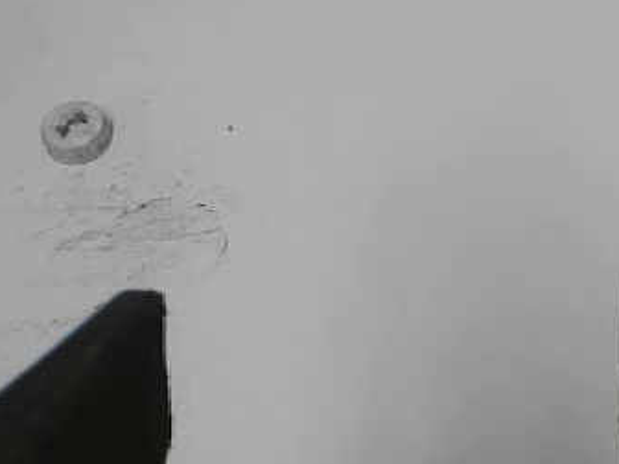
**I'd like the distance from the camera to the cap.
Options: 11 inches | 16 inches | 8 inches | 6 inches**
16 inches

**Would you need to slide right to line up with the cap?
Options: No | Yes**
No

